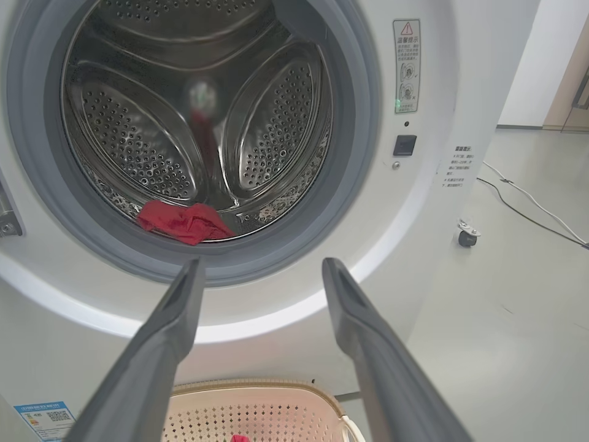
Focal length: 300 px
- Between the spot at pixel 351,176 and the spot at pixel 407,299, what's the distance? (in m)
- 0.198 metres.
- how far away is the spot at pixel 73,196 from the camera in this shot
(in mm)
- 235 millimetres.
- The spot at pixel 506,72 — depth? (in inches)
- 10.9 inches.
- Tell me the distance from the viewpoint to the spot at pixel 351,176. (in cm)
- 30.2 centimetres.
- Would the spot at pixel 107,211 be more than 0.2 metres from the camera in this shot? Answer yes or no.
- Yes.
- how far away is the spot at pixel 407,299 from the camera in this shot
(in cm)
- 40.4 centimetres.
